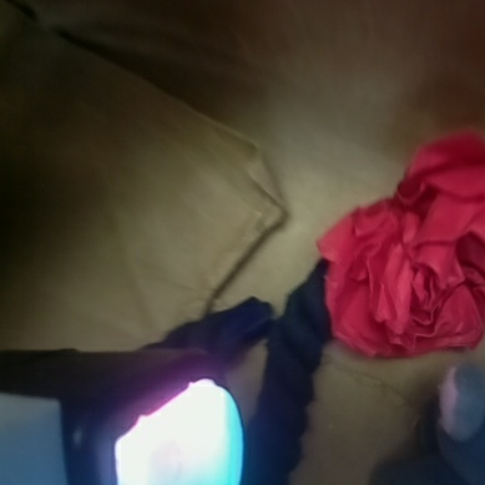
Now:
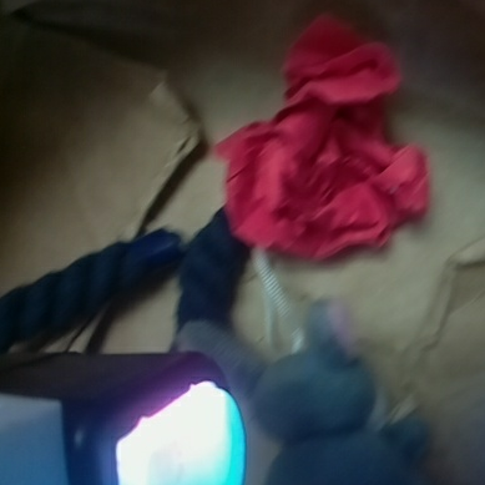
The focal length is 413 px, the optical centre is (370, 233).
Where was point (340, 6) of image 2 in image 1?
[464, 102]
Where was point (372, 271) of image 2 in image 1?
[450, 363]
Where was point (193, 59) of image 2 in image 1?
[274, 118]
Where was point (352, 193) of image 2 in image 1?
[459, 300]
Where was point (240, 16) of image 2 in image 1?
[338, 84]
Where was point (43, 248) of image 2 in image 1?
[81, 317]
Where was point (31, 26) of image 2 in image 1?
[67, 43]
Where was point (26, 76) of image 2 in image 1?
[61, 106]
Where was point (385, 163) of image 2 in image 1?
out of view
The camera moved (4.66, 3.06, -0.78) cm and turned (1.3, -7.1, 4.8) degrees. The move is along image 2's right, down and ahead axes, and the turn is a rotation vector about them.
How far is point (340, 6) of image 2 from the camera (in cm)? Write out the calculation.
Same point in image 1: (464, 102)
Lens distortion: small
Corrected for the turn = (464, 102) rotated by (-1.3, 7.1, -4.8) degrees = (507, 98)
Shift in x = 507 − 340 = 167 px
Pixels from centre = 507 − 370 = 137 px
Depth = (focal length × move right − pixels from centre × move ahead) / shift = (413 × 4.66 − 137 × (-0.78)) / 167 = (1924.58 − (-106.86)) / 167 = 2031.44 / 167 = 12.2 cm
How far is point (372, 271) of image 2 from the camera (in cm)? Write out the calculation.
Same point in image 1: (450, 363)
Lens distortion: small
Corrected for the turn = (450, 363) rotated by (-1.3, 7.1, -4.8) degrees = (517, 368)
Shift in x = 517 − 372 = 145 px
Pixels from centre = 517 − 370 = 147 px
Depth = (focal length × move right − pixels from centre × move ahead) / shift = (413 × 4.66 − 147 × (-0.78)) / 145 = (1924.58 − (-114.66)) / 145 = 2039.24 / 145 = 14.1 cm
